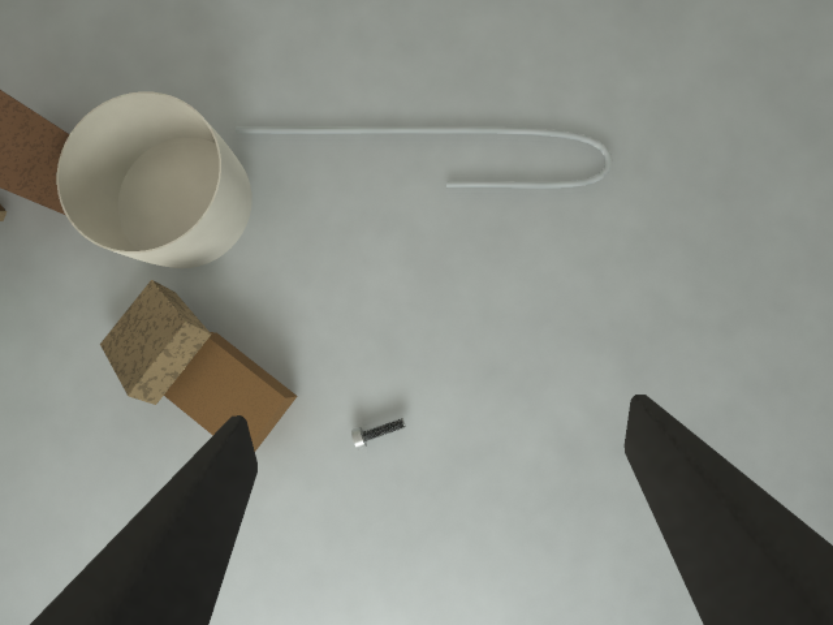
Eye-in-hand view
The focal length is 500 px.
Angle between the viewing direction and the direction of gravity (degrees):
7
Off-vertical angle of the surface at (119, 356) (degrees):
57
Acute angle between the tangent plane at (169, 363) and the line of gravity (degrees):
33
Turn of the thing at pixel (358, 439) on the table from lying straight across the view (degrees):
19
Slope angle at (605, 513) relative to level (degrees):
0
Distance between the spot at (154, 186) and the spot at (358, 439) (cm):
26
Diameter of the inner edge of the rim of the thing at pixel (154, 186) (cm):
11
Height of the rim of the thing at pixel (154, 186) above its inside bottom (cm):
6
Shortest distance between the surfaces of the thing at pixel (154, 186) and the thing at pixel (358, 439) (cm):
17
